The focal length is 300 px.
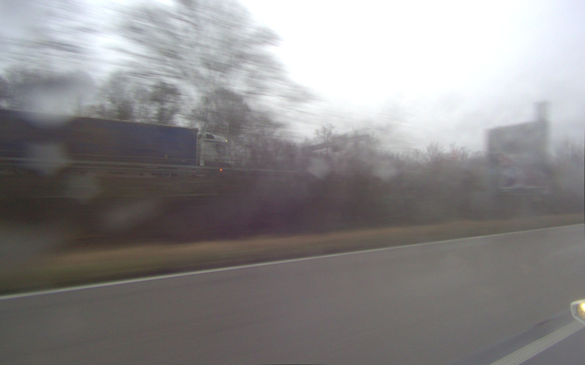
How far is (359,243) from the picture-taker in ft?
24.1

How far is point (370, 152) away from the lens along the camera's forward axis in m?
17.1

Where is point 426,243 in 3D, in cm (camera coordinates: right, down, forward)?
(349, 148, 792)

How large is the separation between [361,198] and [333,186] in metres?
1.33

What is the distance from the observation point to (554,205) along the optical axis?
23.9 m

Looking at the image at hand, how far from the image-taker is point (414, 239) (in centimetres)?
815

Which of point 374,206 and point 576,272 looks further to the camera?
point 374,206

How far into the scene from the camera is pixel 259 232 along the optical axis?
409 inches

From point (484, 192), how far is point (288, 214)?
51.9ft

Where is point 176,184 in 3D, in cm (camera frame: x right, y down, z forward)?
(-399, -1, 1017)

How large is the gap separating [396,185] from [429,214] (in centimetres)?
254

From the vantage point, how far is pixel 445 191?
17.6m

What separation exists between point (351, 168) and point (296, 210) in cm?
317

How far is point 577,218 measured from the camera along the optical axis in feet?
45.6

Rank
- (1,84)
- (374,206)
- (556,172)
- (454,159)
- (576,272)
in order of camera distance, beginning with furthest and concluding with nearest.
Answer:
1. (454,159)
2. (556,172)
3. (374,206)
4. (1,84)
5. (576,272)

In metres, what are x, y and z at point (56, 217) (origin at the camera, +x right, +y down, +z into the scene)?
(-7.03, 0.93, 8.84)

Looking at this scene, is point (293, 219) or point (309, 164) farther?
point (309, 164)

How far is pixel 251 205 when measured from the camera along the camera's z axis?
11212 millimetres

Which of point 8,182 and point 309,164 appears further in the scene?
point 309,164

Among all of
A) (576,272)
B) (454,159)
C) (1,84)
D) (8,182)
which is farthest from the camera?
(454,159)

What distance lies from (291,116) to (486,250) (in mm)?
10130

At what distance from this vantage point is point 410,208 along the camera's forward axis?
47.9 ft

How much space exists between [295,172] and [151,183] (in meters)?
5.54
